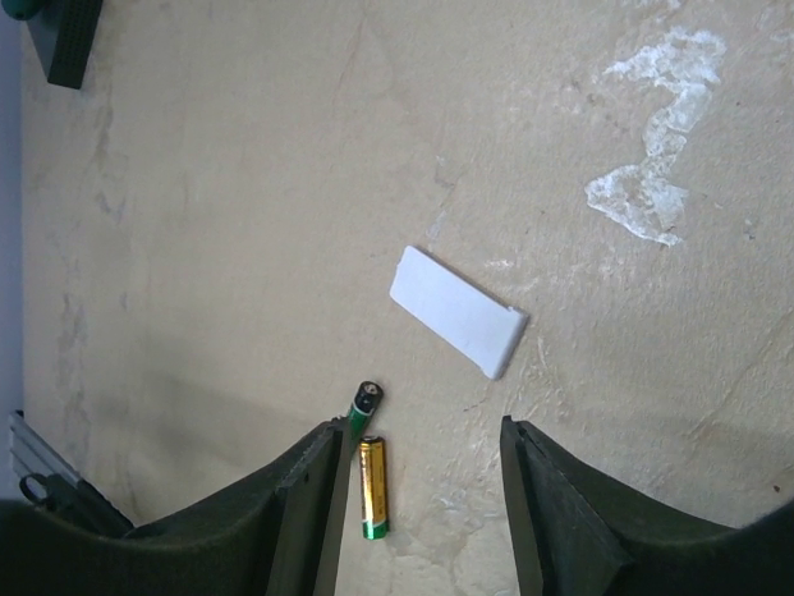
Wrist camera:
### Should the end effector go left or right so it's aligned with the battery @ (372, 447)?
left

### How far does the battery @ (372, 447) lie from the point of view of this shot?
~9 in

